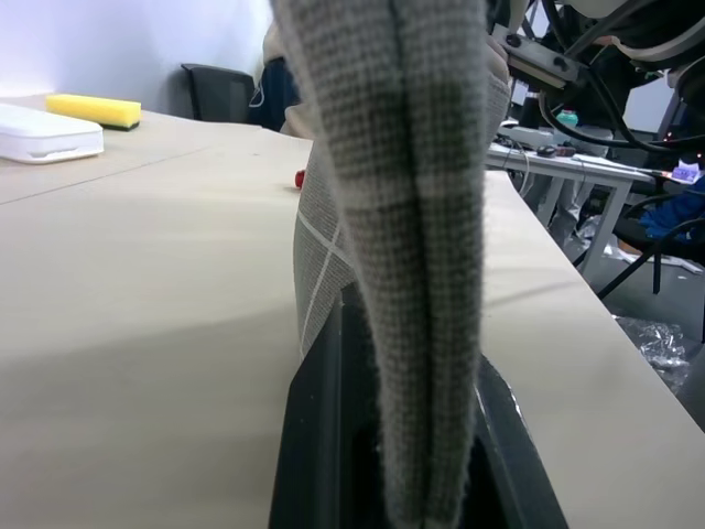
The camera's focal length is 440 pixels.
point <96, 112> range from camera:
58.9 centimetres.
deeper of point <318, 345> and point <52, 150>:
Point <52, 150>.
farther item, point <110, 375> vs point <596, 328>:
Point <596, 328>.
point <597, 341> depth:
25.7 centimetres.
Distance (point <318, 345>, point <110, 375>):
12.5 centimetres.
